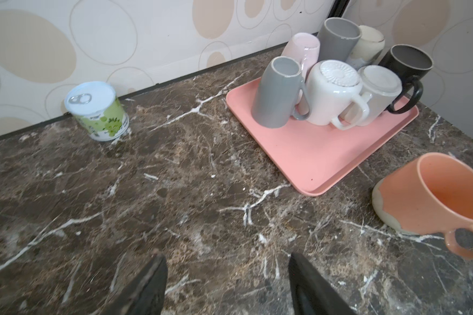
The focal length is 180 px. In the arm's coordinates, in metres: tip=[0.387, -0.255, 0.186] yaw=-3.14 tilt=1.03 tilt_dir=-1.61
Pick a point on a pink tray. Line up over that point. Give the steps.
Pink tray: at (307, 156)
Spot straight below the gripper: (218, 277)
Offset right in the image ≈ 0.163 m
Offset up in the image ≈ 0.182 m
Image right, in the arm's axes = (cos(yaw), sin(yaw)) = (cos(-3.14), sin(-3.14)) = (-1.000, -0.002)
Image up, in the arm's axes = (-sin(yaw), cos(yaw)) = (0.002, -1.000)
Move = offset right × image right + offset up × image up = 0.163 × (-1.000, -0.002) + 0.182 × (0.002, -1.000) = (-0.163, -0.182) m
Goal = tip + move = (0.387, -0.255) + (-0.163, -0.182) = (0.224, -0.437) m
Length of the move = √((-0.163)² + (-0.182)²) = 0.244 m
Lined up before moving (within 0.02 m)? 0.244 ≥ 0.02, so no
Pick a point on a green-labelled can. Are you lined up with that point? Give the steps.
Green-labelled can: at (96, 111)
Spot straight below the gripper: (218, 277)
Offset right in the image ≈ -0.199 m
Offset up in the image ≈ 0.208 m
Image right, in the arm's axes = (cos(yaw), sin(yaw)) = (cos(-3.14), sin(-3.14)) = (-1.000, -0.002)
Image up, in the arm's axes = (-sin(yaw), cos(yaw)) = (0.002, -1.000)
Move = offset right × image right + offset up × image up = -0.199 × (-1.000, -0.002) + 0.208 × (0.002, -1.000) = (0.199, -0.208) m
Goal = tip + move = (0.387, -0.255) + (0.199, -0.208) = (0.586, -0.463) m
Length of the move = √(0.199² + (-0.208)²) = 0.288 m
Lined up (within 0.02 m)? 0.288 ≥ 0.02, so no
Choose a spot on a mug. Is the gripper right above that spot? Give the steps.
Mug: at (433, 201)
Spot straight below the gripper: (218, 277)
Offset right in the image ≈ 0.252 m
Offset up in the image ≈ 0.069 m
Image right, in the arm's axes = (cos(yaw), sin(yaw)) = (cos(-3.14), sin(-3.14)) = (-1.000, -0.002)
Image up, in the arm's axes = (-sin(yaw), cos(yaw)) = (0.002, -1.000)
Move = offset right × image right + offset up × image up = 0.252 × (-1.000, -0.002) + 0.069 × (0.002, -1.000) = (-0.252, -0.070) m
Goal = tip + move = (0.387, -0.255) + (-0.252, -0.070) = (0.135, -0.325) m
Length of the move = √((-0.252)² + (-0.070)²) = 0.262 m
Lined up (within 0.02 m)? 0.262 ≥ 0.02, so no
